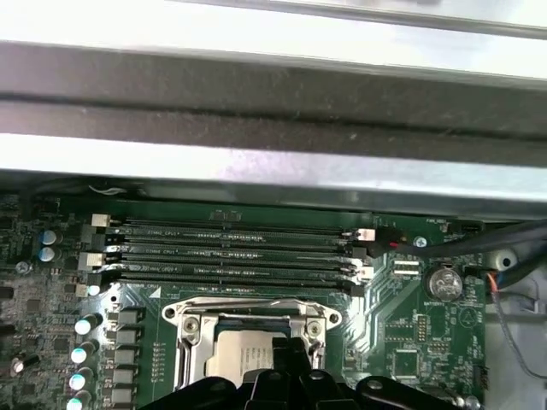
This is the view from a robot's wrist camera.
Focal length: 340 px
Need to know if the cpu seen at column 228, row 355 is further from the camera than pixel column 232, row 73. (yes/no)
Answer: yes
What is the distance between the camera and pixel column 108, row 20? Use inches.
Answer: I'd estimate 8.7 in.
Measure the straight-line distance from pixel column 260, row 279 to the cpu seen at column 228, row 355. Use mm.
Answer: Around 44 mm.
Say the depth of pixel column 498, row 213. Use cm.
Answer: Estimated at 18.5 cm.
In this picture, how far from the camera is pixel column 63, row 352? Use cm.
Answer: Approximately 18.4 cm.
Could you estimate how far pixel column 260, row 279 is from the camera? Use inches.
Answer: 7.7 in, roughly.
